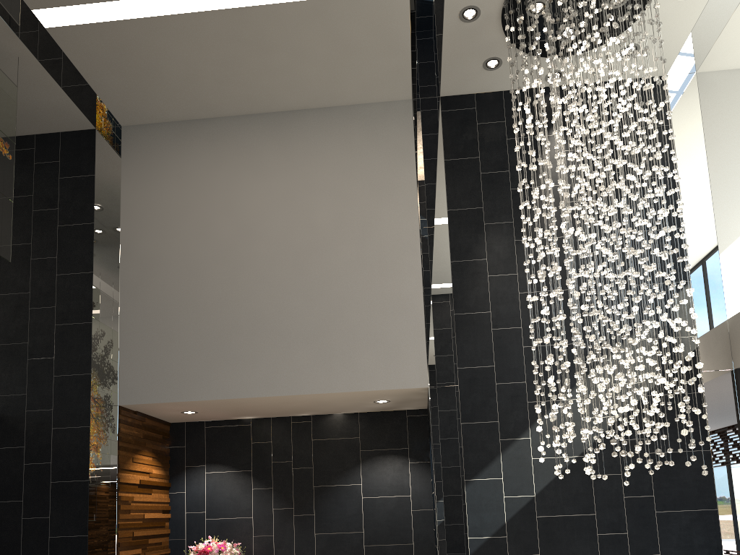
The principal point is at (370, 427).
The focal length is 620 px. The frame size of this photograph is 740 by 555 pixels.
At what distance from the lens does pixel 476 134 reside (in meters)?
6.54

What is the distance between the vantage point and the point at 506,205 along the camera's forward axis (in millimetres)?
6408

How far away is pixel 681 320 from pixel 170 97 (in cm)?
543

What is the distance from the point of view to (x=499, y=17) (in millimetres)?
5599

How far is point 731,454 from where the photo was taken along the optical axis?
19.3 feet

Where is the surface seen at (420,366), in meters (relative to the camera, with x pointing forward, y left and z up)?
(6.25, -0.51, 0.61)

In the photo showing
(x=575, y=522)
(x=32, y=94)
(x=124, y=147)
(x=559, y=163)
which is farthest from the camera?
(x=124, y=147)

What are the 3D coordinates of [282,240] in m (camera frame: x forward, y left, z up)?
(6.56, 0.92, 1.97)

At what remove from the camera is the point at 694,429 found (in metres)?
5.95

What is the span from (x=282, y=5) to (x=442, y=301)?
2.95 m

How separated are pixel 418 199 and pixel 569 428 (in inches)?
126

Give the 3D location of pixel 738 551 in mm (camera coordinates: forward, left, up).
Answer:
(5774, -3419, -1154)

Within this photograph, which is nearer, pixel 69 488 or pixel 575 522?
pixel 575 522

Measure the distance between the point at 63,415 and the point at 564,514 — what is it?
5.17 meters

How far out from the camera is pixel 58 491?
6.39 meters

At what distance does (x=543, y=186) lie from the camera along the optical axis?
507cm

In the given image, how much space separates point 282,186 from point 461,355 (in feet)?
8.68

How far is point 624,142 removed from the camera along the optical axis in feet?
21.0

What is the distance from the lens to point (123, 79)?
618 centimetres

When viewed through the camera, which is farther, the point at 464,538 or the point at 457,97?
the point at 457,97

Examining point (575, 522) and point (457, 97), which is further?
point (457, 97)

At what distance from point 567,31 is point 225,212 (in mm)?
3662

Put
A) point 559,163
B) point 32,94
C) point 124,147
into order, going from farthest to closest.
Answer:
point 124,147 > point 32,94 > point 559,163
